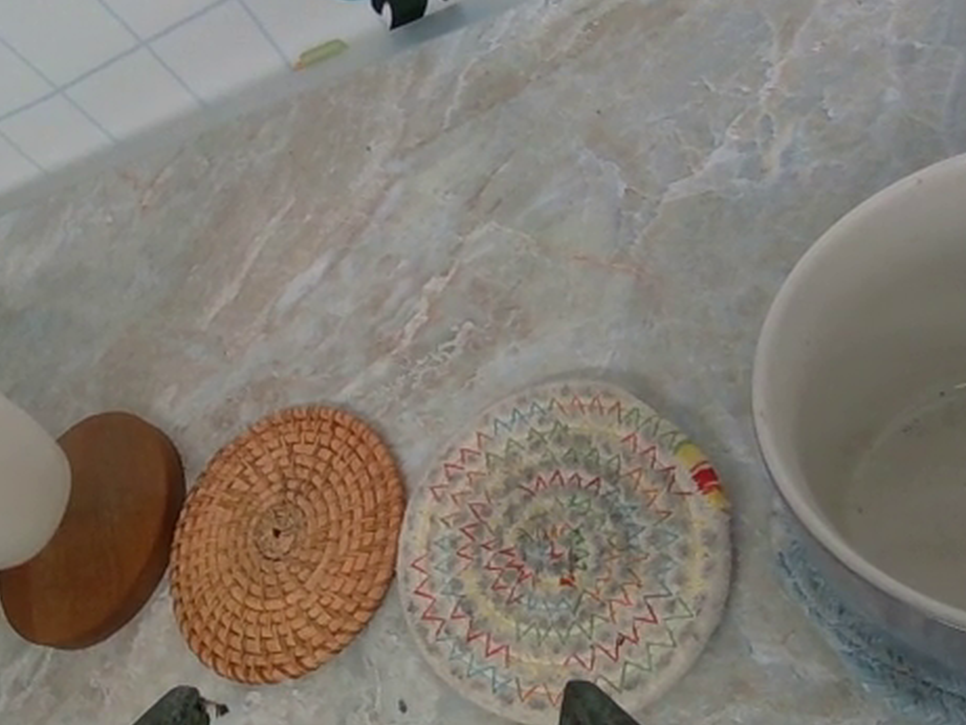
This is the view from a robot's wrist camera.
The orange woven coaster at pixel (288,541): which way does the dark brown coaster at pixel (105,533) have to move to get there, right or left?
Right
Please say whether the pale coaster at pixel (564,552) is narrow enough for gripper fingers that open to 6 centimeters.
No
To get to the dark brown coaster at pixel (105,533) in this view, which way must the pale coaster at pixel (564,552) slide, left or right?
Left
